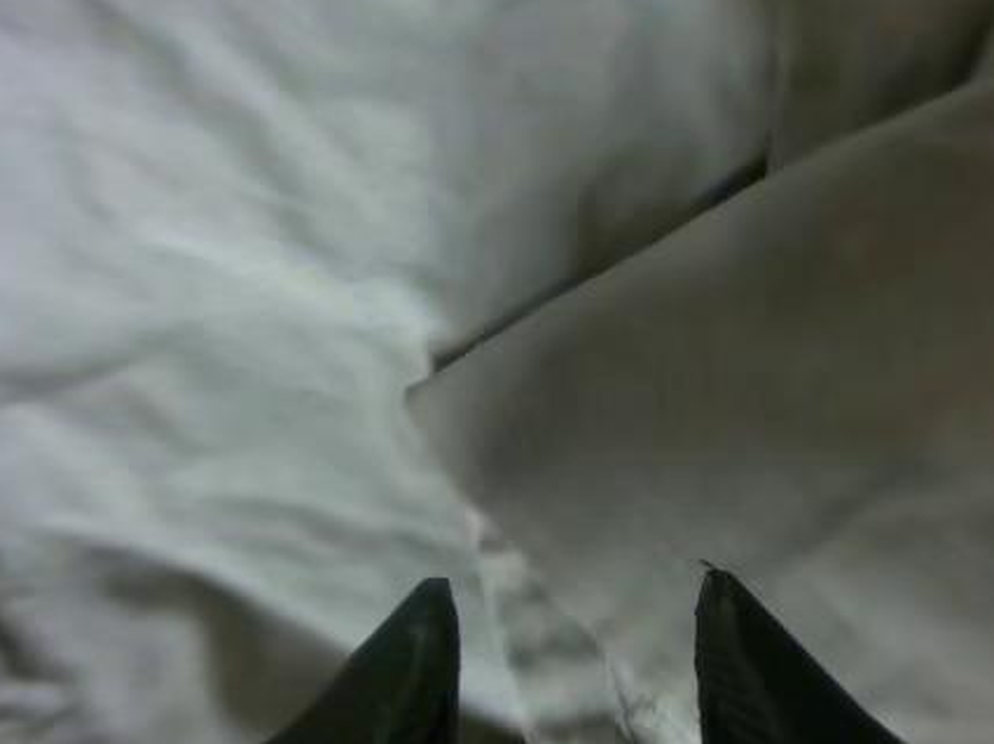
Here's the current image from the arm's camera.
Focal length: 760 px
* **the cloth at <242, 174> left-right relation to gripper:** Left.
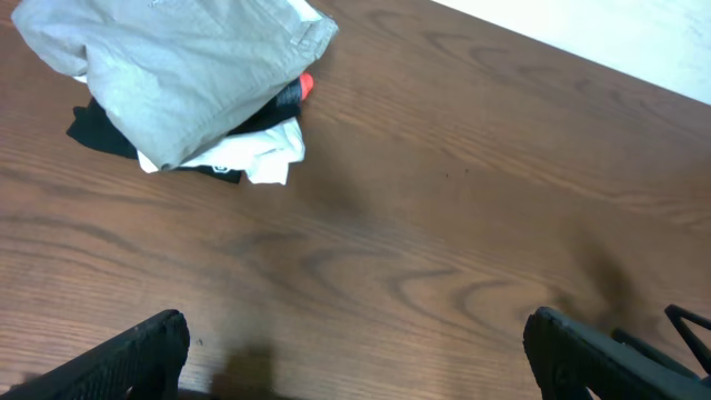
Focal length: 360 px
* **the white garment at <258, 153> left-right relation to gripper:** Left.
